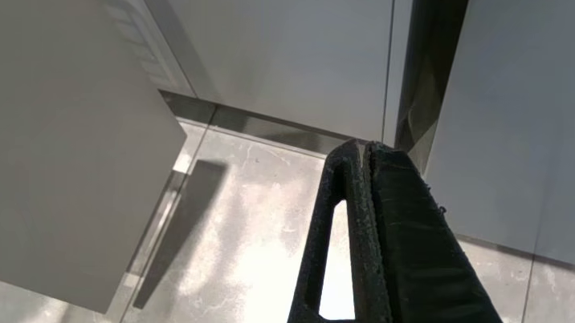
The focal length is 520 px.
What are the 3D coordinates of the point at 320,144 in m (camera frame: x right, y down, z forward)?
(0.053, -0.026, 0.828)

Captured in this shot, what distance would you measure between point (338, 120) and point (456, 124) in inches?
10.62

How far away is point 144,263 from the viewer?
31.35 inches

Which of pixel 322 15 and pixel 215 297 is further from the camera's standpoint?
pixel 215 297

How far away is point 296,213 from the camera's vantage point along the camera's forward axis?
78.7cm

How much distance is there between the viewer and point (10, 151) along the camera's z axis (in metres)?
0.47

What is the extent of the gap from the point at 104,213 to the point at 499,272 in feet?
1.72

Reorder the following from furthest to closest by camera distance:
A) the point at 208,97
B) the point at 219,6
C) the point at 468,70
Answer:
the point at 208,97
the point at 219,6
the point at 468,70

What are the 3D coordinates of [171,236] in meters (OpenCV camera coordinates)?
(-0.177, 0.116, 0.805)

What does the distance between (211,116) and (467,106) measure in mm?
541

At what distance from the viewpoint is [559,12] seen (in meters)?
0.32

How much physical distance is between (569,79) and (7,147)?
46.2cm

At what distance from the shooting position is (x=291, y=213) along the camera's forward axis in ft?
2.58

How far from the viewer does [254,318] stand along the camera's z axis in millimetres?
726

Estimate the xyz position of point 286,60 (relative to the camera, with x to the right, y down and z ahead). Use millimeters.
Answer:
(0, -123, 637)

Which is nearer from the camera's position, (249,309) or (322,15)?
(322,15)

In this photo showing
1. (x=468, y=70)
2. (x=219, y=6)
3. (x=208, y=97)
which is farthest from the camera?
(x=208, y=97)

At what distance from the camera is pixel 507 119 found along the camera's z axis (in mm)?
434

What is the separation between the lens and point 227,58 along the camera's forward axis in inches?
26.65

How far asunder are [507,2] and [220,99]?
53.3 cm

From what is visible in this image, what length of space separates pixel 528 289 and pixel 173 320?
1.644ft

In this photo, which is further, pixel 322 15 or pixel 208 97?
pixel 208 97

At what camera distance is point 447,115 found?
1.527 feet
